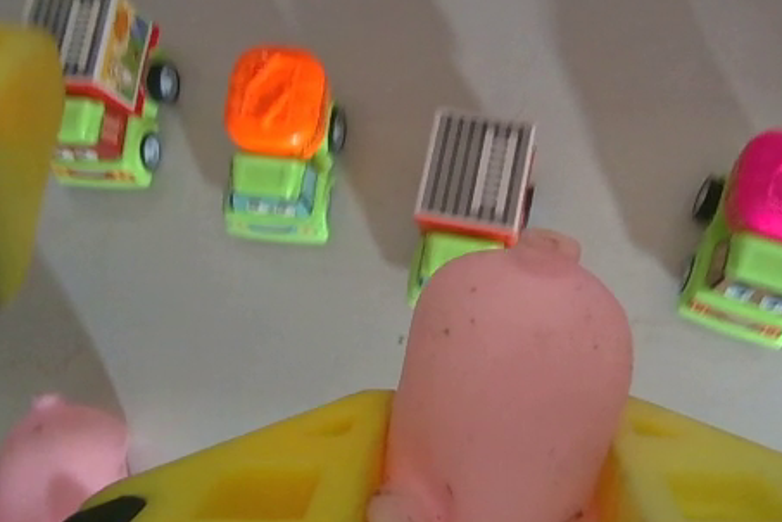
Input: Before grasping, the arm should get the pink pig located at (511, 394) into the image centre. Should the camera yaw right or left?
Output: right
Input: If I want a cropped picture showing the pink pig without the orange-topped truck located at (285, 118), should I cut from the left or right side?
Output: left
Input: Which way, left or right in the camera's view, would the orange-topped truck located at (285, 118) move if kicked on the side turned away from the pink-topped truck located at (763, 213)?
Output: right
Input: If the pink pig and the orange-topped truck located at (285, 118) swapped places, would the pink pig look smaller to the camera afterward?
Output: yes
Input: Switching sharp focus from the pink pig to the orange-topped truck located at (285, 118), should the focus distance move nearer or farther?
Output: farther
